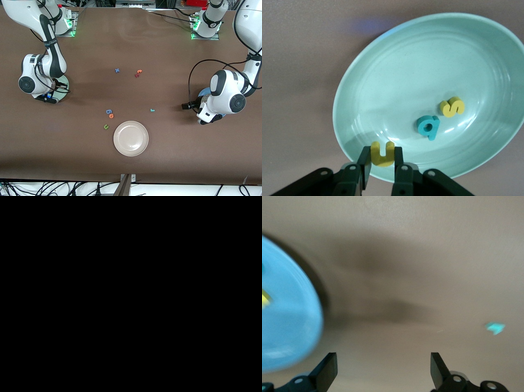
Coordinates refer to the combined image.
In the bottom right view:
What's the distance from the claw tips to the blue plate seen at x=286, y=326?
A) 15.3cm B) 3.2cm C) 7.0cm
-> A
